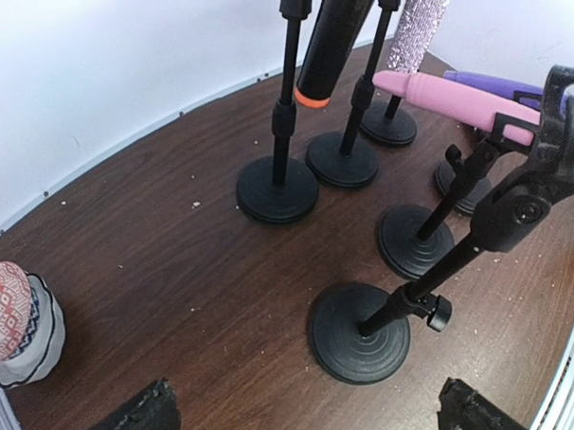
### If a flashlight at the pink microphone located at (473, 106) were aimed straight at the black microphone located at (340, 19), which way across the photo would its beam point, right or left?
left

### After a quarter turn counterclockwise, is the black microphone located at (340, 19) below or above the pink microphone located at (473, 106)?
below

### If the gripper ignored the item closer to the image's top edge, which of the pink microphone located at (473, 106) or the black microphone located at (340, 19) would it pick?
the pink microphone

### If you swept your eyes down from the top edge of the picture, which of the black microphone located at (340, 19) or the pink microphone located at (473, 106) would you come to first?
the black microphone

